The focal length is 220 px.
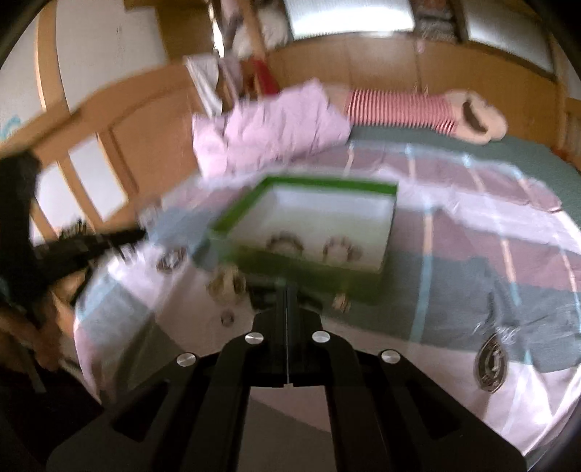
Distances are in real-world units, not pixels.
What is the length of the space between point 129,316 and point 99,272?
271 mm

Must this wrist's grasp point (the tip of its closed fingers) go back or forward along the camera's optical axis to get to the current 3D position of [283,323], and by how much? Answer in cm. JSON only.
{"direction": "back", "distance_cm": 3.6}

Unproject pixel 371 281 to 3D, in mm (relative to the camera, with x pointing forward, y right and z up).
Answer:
(244, 97, -52)

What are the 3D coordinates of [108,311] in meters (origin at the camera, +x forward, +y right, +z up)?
(0.345, -0.385, -0.161)

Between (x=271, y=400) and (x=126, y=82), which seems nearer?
(x=271, y=400)

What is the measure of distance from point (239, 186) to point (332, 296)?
44.6cm

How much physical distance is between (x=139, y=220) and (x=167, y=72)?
20.36 inches

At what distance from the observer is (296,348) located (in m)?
0.078

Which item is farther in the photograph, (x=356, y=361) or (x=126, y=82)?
(x=126, y=82)

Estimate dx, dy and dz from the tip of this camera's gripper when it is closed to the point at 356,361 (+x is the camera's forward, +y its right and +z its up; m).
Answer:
(-0.064, 0.023, -0.006)

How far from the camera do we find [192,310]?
12.74 inches

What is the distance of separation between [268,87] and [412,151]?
88.9cm

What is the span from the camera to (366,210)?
1.339ft

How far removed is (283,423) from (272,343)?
0.618 ft

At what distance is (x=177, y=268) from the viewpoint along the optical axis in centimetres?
40.9

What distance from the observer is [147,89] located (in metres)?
0.489

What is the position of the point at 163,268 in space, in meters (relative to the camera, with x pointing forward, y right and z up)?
(0.418, -0.262, -0.067)

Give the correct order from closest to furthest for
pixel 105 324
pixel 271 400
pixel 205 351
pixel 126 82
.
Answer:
pixel 271 400 → pixel 205 351 → pixel 105 324 → pixel 126 82

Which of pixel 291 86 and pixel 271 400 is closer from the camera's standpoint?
pixel 271 400

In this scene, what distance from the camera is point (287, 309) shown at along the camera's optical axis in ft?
0.336

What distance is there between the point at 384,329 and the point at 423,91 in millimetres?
1219

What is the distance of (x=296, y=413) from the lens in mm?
187

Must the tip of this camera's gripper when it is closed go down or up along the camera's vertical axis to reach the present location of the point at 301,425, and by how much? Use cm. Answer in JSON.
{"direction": "down", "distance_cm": 16.6}

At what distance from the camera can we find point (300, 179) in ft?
1.454

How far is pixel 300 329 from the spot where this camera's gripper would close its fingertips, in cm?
4.0

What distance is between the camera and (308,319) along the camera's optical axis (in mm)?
100

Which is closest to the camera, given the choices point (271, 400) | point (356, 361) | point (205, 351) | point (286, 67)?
point (356, 361)
